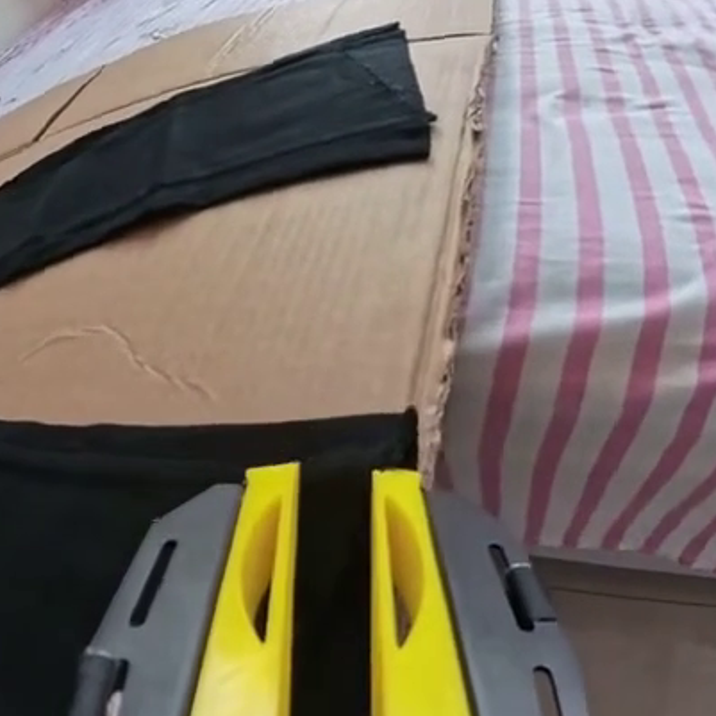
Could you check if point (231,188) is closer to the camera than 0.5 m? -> Yes.
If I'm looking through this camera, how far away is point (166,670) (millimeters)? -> Roughly 59 mm.
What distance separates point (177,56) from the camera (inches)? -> Point (177,56) sits about 15.2 in away.
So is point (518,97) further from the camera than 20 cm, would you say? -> Yes.
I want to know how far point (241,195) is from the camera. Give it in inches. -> It's 9.2 in away.
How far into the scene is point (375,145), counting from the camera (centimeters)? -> The depth is 23.4 cm.
